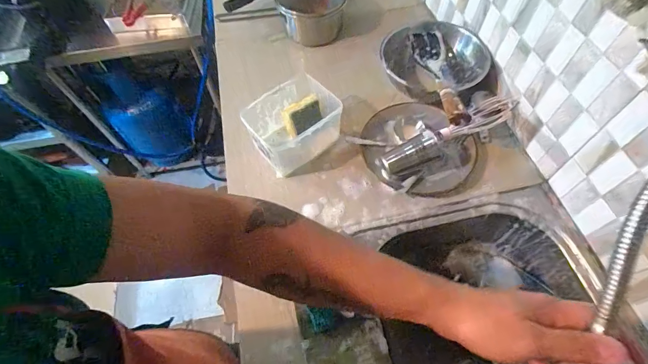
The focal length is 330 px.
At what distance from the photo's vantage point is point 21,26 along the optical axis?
3.370 ft

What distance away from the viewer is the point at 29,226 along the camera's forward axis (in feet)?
0.756

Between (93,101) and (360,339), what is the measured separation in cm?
130.3

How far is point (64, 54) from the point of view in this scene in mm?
1039

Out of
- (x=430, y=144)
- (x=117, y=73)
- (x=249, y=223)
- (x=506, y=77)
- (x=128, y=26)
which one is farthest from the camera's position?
(x=117, y=73)

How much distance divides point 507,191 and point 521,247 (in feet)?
0.394

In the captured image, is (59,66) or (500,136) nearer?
(500,136)

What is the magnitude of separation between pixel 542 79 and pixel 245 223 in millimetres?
574

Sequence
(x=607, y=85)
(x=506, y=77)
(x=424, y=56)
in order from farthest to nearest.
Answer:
(x=424, y=56) > (x=506, y=77) > (x=607, y=85)

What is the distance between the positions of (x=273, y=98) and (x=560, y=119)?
0.513 meters

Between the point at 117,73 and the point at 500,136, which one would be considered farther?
the point at 117,73

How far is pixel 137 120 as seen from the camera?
4.412 feet

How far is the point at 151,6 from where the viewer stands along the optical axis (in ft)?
3.387

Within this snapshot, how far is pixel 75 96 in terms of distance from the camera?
1209mm

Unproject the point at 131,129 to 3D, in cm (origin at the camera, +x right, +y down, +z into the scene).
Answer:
(-79.1, -21.7, 136.9)

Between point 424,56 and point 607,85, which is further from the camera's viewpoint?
point 424,56

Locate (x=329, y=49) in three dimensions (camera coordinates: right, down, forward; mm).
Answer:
(14, -336, 844)

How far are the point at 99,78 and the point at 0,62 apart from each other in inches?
10.70

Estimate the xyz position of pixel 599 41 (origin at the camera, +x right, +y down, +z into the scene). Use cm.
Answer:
(38.4, -19.6, 46.3)

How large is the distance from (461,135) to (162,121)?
46.83 inches

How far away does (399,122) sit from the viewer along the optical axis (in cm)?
67.4

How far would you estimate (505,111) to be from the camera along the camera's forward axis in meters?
0.655

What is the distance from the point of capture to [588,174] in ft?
1.723
